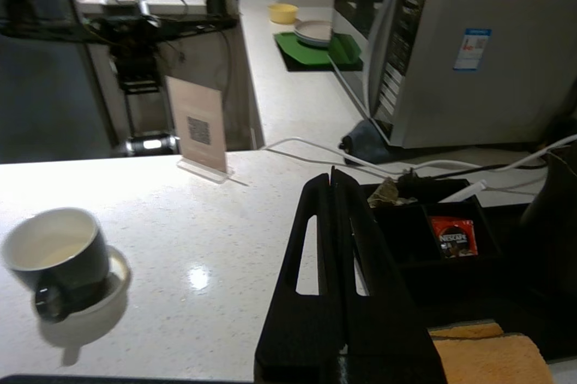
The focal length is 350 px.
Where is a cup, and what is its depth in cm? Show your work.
Position in the image: (54, 251)
Edges: (37, 214), (84, 308)
Size in pixels = √((84 − 37)² + (308 − 214)²) = 105 px
Real size ≈ 11.7 cm
Distance from the camera = focal length × real size / size in pixels = 350 × 11.7 / 105 = 39.0 cm
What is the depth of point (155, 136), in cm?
134.5
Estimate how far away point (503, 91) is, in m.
0.647
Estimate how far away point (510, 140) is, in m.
0.727
